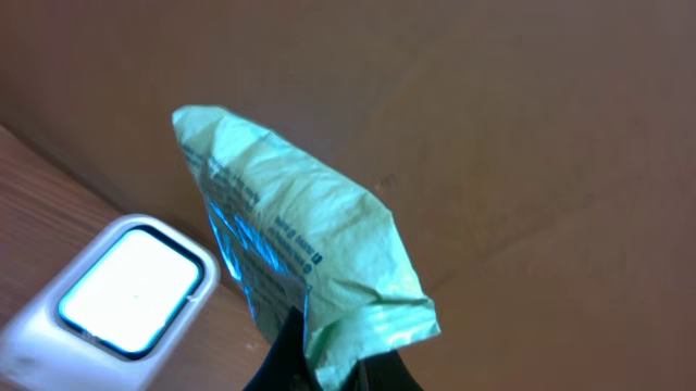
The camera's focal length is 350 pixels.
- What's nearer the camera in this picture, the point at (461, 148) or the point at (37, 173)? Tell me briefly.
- The point at (461, 148), I think.
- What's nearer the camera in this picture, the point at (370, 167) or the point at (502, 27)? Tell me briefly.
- The point at (502, 27), I think.
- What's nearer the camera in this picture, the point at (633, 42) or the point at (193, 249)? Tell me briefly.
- The point at (633, 42), I think.
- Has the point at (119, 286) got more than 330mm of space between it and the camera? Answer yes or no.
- No
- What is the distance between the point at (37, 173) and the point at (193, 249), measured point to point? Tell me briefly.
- Around 193mm, point to point.
